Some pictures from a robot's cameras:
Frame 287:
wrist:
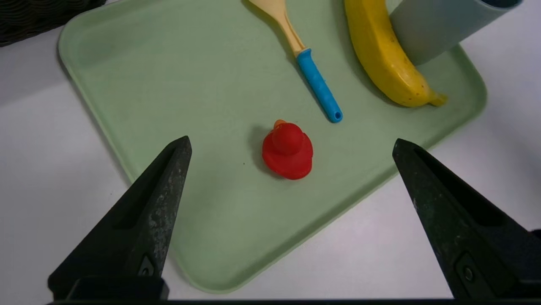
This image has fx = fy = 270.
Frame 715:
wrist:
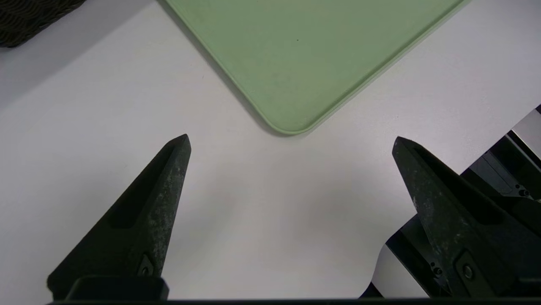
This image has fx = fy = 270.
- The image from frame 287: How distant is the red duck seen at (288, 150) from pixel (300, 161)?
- roughly 0.019 metres
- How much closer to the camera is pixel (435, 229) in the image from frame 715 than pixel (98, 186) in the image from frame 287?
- 0.126 metres
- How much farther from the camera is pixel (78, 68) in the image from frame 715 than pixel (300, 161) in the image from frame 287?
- 0.061 metres
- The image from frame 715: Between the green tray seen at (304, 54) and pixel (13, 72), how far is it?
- roughly 0.319 metres
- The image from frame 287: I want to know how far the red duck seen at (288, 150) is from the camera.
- roughly 0.224 metres
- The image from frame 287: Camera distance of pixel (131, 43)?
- roughly 0.247 metres
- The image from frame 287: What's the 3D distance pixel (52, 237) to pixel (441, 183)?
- roughly 0.262 metres
